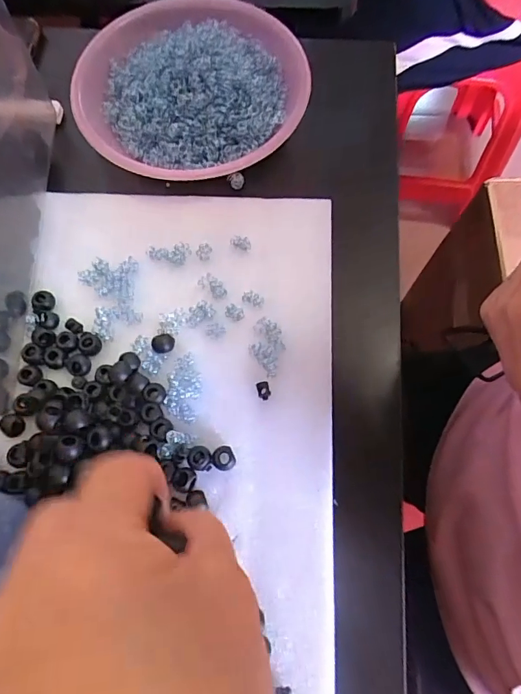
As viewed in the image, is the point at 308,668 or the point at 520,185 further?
the point at 520,185

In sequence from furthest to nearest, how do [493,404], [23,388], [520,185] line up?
[520,185]
[493,404]
[23,388]

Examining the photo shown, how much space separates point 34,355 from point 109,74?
0.840 feet

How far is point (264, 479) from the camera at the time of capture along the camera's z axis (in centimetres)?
29.4

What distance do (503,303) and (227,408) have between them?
180 mm

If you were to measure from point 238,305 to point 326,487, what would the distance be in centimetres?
14.0

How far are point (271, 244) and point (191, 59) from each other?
0.532 feet

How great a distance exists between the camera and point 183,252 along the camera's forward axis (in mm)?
343

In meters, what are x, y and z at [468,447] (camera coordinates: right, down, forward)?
(0.188, 0.090, 0.403)

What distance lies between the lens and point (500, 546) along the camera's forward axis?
1.158 ft

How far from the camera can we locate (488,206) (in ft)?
2.31

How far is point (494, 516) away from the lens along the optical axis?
359mm

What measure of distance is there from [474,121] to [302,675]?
156.7 centimetres

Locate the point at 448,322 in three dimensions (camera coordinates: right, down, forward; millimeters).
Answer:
(301, -39, 716)

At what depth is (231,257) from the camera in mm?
345

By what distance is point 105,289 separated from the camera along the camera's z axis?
1.089 ft

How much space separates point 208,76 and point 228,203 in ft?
0.33

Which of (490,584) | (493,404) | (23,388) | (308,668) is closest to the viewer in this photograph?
(308,668)

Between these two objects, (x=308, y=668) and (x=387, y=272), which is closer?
(x=308, y=668)

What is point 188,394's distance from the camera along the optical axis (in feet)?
1.01

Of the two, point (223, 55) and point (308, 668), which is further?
point (223, 55)

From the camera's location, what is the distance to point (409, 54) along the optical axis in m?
0.73

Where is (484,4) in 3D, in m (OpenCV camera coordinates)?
(0.340, -0.520, 0.680)
